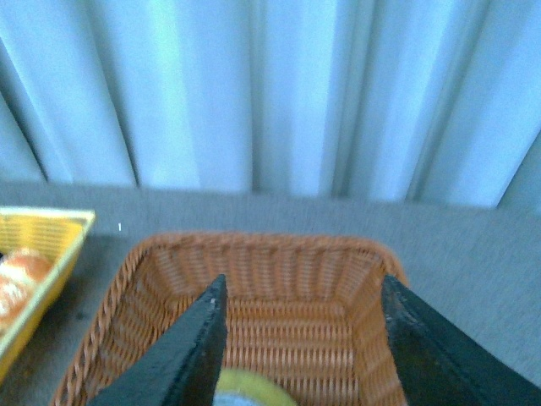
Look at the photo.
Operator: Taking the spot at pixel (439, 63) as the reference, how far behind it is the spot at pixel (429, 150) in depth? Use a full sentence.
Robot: The spot at pixel (429, 150) sits deeper in the scene than the spot at pixel (439, 63), by 8.4cm.
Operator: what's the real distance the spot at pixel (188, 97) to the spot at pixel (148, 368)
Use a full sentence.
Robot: Going straight from the spot at pixel (188, 97) to the spot at pixel (148, 368) covers 37.5cm.
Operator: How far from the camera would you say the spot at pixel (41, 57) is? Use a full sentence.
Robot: The spot at pixel (41, 57) lies at roughly 36.4cm from the camera.
